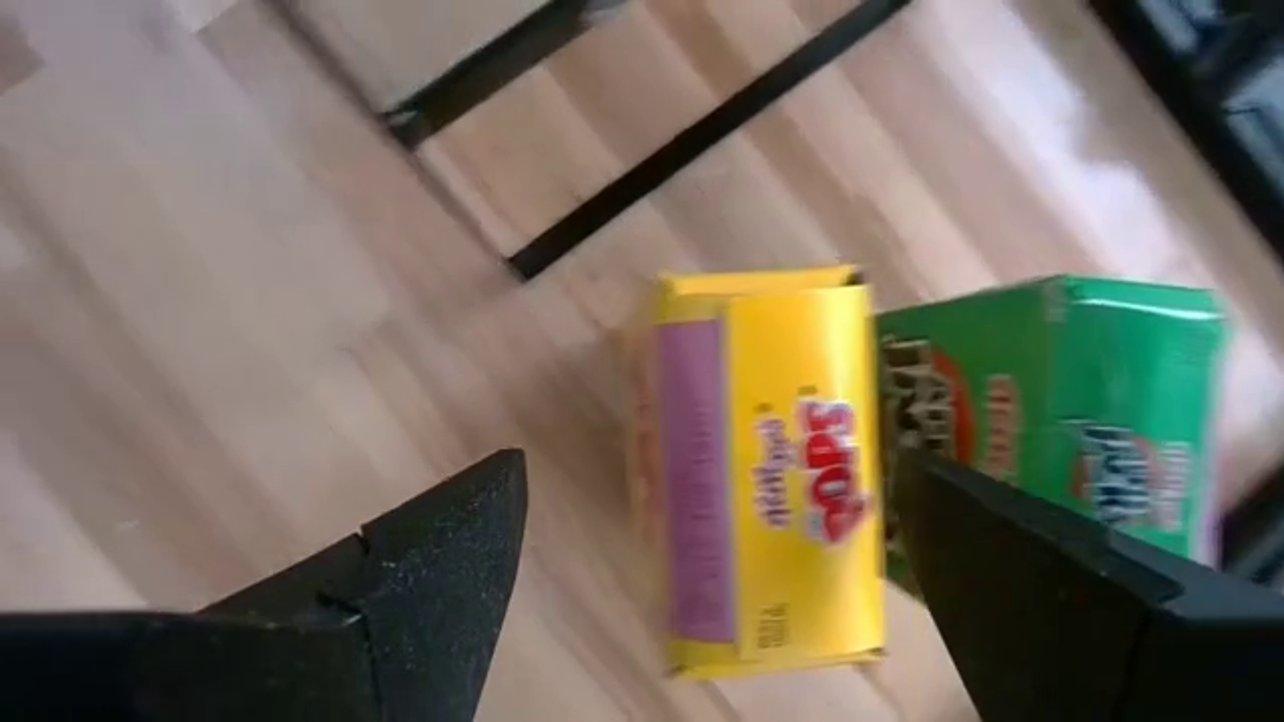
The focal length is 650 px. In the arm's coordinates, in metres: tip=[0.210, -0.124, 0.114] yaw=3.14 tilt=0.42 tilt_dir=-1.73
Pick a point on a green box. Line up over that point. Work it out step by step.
Green box: pixel (1072, 402)
Going straight down, the gripper lands at: (707, 465)
Gap right in the image ~ 0.066 m
Gap up in the image ~ 0.012 m
Image right, in the arm's axes = (cos(yaw), sin(yaw)) = (cos(3.14), sin(3.14)) = (-1.000, 0.002)
Image up, in the arm's axes = (-sin(yaw), cos(yaw)) = (-0.002, -1.000)
Move = gap right * image right + gap up * image up = 0.066 * (-1.000, 0.002) + 0.012 * (-0.002, -1.000) = (-0.066, -0.012) m
Target = tip + move = (0.210, -0.124) + (-0.066, -0.012) = (0.144, -0.136) m
Distance to move = sqrt((-0.066)**2 + (-0.012)**2) = 0.067 m
Lined up already (within 0.02 m)? 0.067 >= 0.02, so no
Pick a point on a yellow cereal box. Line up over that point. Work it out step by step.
Yellow cereal box: pixel (773, 472)
Going straight down, the gripper lands at: (707, 465)
Gap right in the image ~ 0.013 m
Gap up in the image ~ -0.002 m
Image right, in the arm's axes = (cos(yaw), sin(yaw)) = (cos(3.14), sin(3.14)) = (-1.000, 0.002)
Image up, in the arm's axes = (-sin(yaw), cos(yaw)) = (-0.002, -1.000)
Move = gap right * image right + gap up * image up = 0.013 * (-1.000, 0.002) + (-0.002) * (-0.002, -1.000) = (-0.013, 0.002) m
Target = tip + move = (0.210, -0.124) + (-0.013, 0.002) = (0.197, -0.122) m
Distance to move = sqrt((-0.013)**2 + 0.002**2) = 0.013 m
Lined up already (within 0.02 m)? 0.013 < 0.02, so yes
